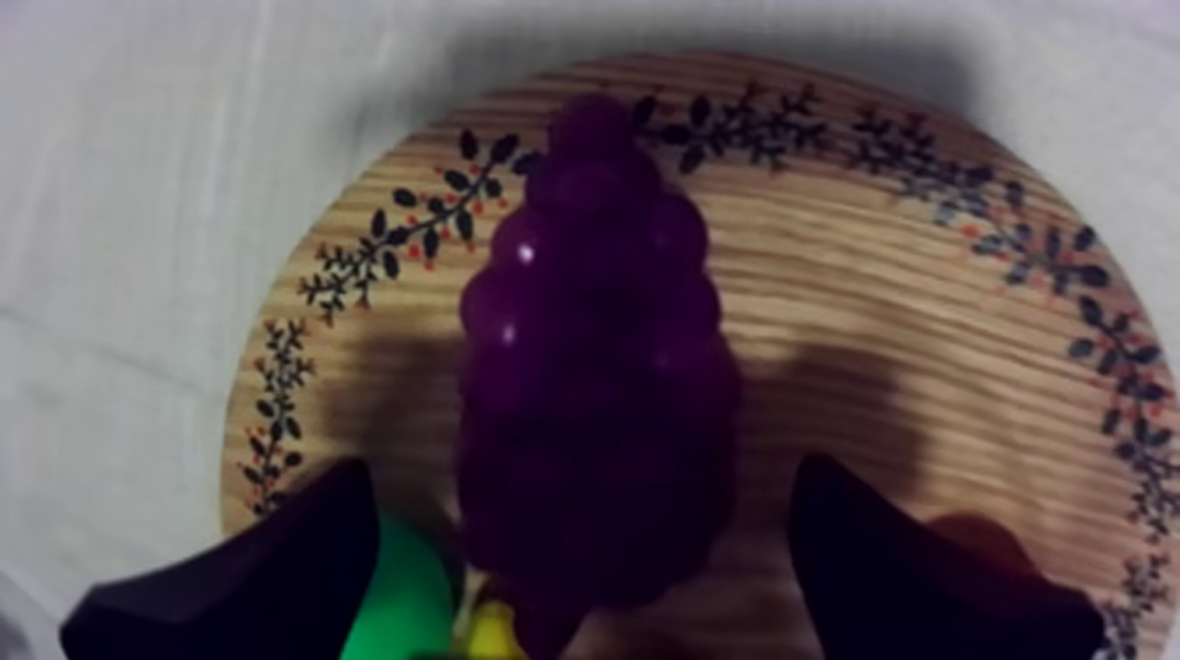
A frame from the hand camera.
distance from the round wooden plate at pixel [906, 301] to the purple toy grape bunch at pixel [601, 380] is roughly 8.0 cm
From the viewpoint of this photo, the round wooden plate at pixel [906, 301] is 15.6 cm away.
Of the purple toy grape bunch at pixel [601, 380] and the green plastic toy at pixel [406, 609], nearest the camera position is the purple toy grape bunch.
